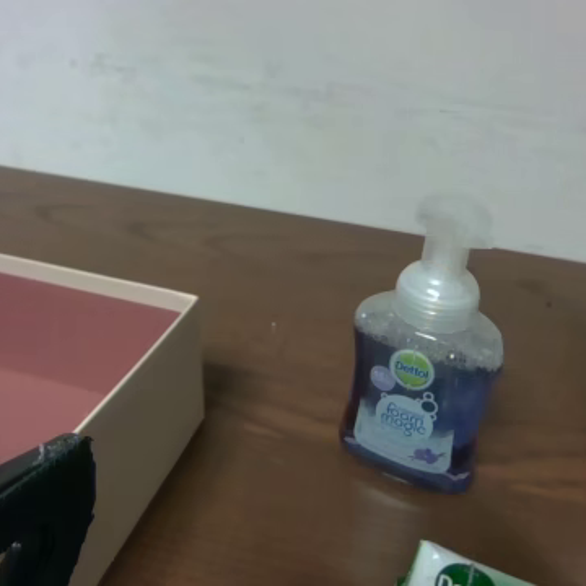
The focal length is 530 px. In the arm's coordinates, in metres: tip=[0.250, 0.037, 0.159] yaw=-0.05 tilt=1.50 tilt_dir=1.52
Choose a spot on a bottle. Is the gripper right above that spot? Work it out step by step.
Bottle: at (430, 344)
Where the gripper would land: below the image
Offset right in the image ≈ 0.045 m
Offset up in the image ≈ 0.147 m
Image right, in the arm's axes = (cos(yaw), sin(yaw)) = (cos(-0.05), sin(-0.05)) = (0.999, -0.050)
Image up, in the arm's axes = (-sin(yaw), cos(yaw)) = (0.050, 0.999)
Move = offset right * image right + offset up * image up = 0.045 * (0.999, -0.050) + 0.147 * (0.050, 0.999) = (0.052, 0.145) m
Target = tip + move = (0.250, 0.037) + (0.052, 0.145) = (0.302, 0.182) m
Length of the move = sqrt(0.052^2 + 0.145^2) = 0.154 m
Lined up (within 0.02 m)? 0.154 >= 0.02, so no
